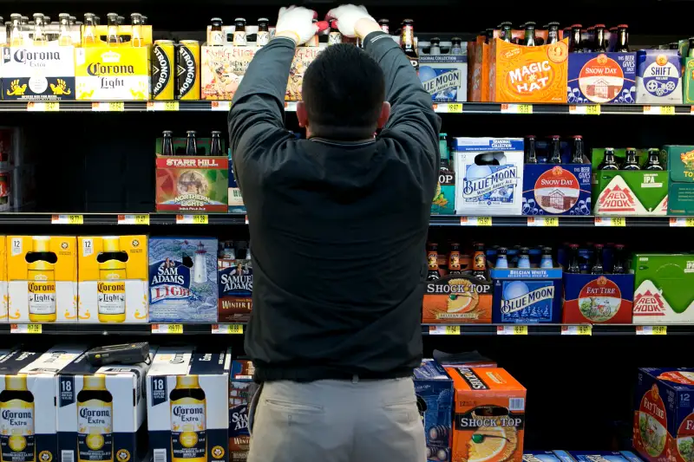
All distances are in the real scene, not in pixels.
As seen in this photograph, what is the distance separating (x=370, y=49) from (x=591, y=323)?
74.6 inches

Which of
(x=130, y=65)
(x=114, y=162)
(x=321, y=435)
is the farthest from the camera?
(x=114, y=162)

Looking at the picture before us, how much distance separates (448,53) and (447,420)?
168cm

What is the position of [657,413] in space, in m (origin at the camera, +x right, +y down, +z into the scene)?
(1.47, 0.86, 3.48)

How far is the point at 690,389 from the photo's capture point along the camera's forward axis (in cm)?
334

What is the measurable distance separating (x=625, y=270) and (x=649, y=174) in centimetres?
47

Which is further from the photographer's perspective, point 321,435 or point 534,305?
point 534,305

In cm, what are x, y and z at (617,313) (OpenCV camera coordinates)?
(127, 39, 347)

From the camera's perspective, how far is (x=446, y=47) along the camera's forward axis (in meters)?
3.45

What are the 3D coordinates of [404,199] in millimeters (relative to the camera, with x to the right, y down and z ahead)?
(137, -74, 1751)

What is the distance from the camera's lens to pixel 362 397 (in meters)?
1.77

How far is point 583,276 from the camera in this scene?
3.42 m

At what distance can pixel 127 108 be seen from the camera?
3225 millimetres

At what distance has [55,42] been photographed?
328 centimetres

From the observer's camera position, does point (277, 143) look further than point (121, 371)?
No

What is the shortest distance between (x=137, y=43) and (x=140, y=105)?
28 cm

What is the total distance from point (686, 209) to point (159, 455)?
264cm

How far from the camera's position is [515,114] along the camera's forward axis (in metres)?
3.90

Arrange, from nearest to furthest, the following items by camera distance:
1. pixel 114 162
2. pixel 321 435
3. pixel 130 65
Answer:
pixel 321 435
pixel 130 65
pixel 114 162

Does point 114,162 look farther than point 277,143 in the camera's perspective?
Yes

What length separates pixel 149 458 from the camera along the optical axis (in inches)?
128

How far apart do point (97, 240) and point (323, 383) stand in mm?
1911

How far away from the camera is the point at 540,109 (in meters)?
3.29
